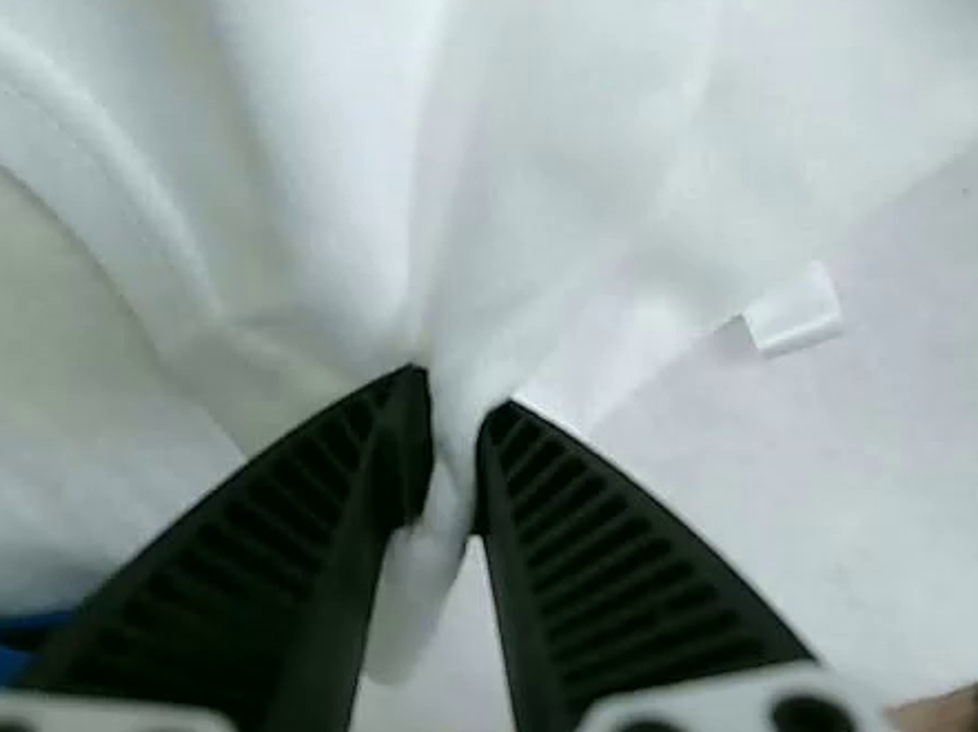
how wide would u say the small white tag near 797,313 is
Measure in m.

Approx. 0.014 m.

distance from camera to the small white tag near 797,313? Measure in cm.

Approx. 15.2 cm.

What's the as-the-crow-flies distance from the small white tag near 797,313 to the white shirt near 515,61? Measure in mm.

Approx. 57 mm.

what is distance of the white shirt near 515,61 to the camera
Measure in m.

Approx. 0.143 m.

